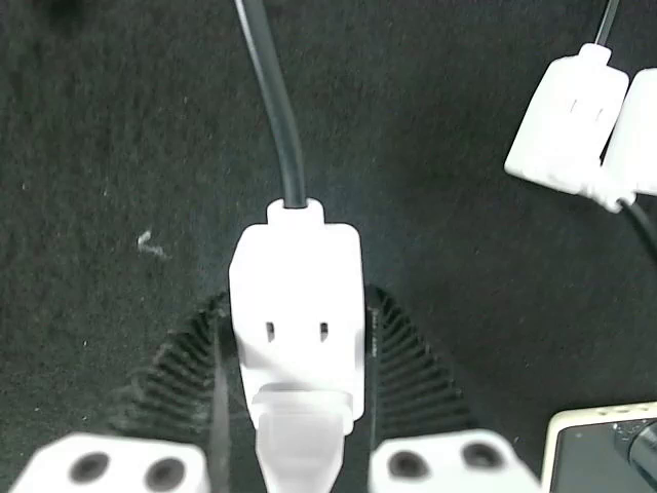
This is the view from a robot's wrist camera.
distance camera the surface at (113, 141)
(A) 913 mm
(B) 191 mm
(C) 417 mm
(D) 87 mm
(B)
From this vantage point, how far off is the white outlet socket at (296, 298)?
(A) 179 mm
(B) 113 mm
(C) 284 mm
(B)
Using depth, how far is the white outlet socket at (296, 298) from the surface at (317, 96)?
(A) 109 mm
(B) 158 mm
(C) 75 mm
(A)
